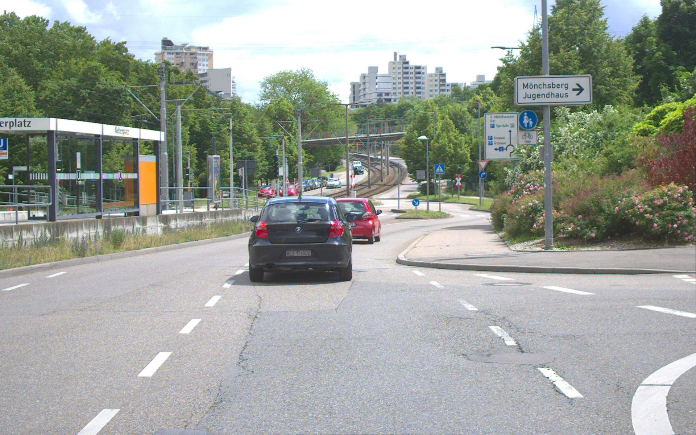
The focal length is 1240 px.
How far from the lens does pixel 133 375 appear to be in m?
10.5

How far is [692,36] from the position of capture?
60906 millimetres

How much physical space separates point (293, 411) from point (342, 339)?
417cm

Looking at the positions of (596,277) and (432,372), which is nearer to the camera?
(432,372)

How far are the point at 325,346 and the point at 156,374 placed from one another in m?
2.39

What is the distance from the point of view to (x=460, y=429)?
8301mm

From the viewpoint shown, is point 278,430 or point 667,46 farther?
point 667,46

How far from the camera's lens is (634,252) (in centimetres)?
2478

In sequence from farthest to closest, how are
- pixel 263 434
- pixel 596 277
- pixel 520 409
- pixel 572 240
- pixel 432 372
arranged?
1. pixel 572 240
2. pixel 596 277
3. pixel 432 372
4. pixel 520 409
5. pixel 263 434

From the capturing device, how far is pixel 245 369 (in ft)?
35.7

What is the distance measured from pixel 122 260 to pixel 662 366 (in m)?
18.0

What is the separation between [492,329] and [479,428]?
568 centimetres

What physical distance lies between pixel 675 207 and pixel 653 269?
464 centimetres

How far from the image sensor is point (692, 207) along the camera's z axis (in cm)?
2528

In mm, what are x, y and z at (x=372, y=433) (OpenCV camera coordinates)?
(175, 1422, 8087)

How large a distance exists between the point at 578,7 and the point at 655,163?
2567 centimetres

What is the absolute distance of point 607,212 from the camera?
1043 inches

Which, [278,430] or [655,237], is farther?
[655,237]

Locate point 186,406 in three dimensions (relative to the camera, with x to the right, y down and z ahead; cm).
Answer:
(-115, 138, 895)

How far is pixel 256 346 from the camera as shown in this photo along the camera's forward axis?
1251cm

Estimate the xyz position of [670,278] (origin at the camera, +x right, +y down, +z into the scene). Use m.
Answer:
(5.31, 1.06, 20.30)

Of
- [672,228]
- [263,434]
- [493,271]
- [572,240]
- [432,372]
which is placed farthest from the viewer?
[572,240]

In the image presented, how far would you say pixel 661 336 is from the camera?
1301cm
